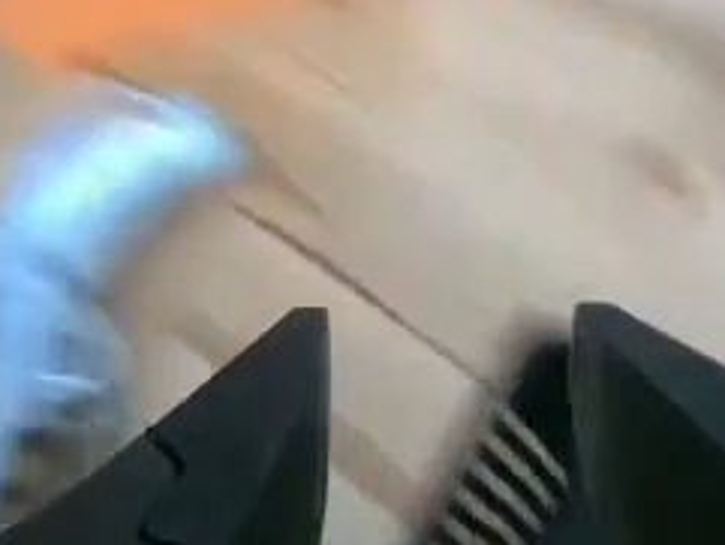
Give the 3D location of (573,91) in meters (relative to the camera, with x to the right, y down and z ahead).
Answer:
(0.068, -0.058, 0.311)

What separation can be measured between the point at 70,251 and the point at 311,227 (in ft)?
0.25

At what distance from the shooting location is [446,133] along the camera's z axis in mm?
319

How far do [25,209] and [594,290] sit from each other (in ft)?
0.55

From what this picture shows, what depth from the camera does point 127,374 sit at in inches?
12.49

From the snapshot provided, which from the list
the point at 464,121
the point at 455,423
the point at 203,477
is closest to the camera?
the point at 203,477

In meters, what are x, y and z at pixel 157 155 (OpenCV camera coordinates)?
(-0.065, -0.038, 0.313)

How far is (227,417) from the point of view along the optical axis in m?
0.08

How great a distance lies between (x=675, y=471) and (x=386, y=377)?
8.34 inches

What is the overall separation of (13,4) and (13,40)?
20 mm

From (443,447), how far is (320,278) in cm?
6.8

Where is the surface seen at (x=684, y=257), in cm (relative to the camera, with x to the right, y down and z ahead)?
(9.2, -0.5, 27.9)

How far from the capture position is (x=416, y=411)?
285mm

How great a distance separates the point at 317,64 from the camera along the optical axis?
0.35 m

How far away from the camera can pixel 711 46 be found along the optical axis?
30.3 cm

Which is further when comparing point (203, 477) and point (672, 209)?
point (672, 209)

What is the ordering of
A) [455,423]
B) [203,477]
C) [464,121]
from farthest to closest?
[464,121] > [455,423] > [203,477]

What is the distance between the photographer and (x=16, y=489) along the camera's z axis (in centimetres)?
30.5

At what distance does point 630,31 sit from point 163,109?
0.15 metres

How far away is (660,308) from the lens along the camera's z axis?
0.904 feet

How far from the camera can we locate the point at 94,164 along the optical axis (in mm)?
301

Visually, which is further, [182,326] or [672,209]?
[182,326]

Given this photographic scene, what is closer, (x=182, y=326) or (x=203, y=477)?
(x=203, y=477)
